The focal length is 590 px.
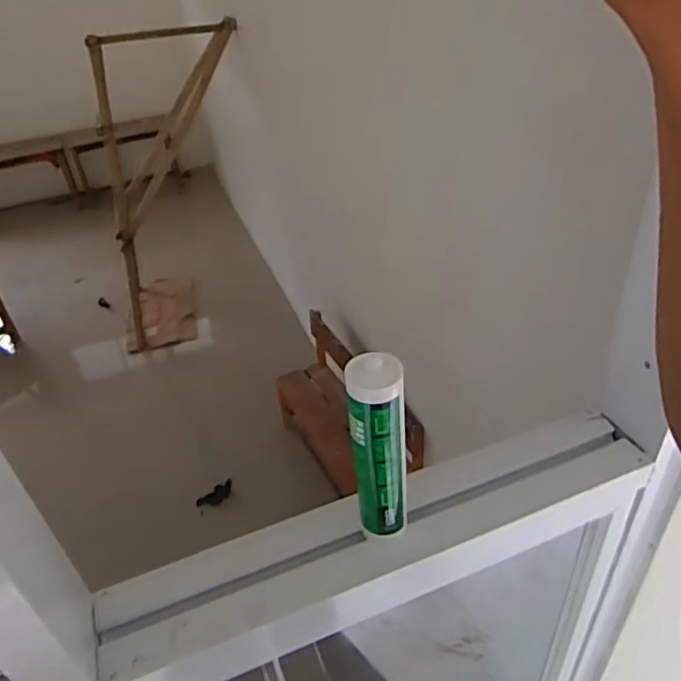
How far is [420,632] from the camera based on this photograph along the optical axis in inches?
93.98

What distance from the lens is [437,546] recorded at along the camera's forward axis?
2.004 feet

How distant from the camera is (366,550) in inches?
23.87

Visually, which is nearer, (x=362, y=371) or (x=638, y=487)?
(x=362, y=371)

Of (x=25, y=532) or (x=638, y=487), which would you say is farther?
(x=638, y=487)

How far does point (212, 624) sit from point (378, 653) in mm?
2218

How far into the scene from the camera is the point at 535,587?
2138 millimetres

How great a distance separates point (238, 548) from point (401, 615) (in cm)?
210.0

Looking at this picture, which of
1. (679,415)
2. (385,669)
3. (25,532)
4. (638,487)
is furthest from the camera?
(385,669)

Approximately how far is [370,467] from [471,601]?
6.629 ft

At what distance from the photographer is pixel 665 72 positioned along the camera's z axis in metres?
0.256

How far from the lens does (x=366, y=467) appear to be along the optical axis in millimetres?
545

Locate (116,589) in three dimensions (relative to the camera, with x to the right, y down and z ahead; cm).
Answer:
(-22.5, 25.1, 59.8)

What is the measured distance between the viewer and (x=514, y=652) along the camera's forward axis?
2144mm

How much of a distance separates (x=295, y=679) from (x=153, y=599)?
0.748 meters

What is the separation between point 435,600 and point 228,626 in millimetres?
1996

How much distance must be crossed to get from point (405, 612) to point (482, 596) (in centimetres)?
35.7

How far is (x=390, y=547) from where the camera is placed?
609 millimetres

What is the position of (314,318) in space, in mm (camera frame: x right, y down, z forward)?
(-129, -107, 2944)

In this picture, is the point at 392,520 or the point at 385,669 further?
the point at 385,669

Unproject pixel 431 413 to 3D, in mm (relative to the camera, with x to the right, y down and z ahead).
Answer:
(355, 283, 2306)

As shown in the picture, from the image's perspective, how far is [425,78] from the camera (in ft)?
8.446

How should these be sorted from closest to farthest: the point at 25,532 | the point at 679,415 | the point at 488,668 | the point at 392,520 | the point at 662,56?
the point at 662,56 < the point at 679,415 < the point at 25,532 < the point at 392,520 < the point at 488,668
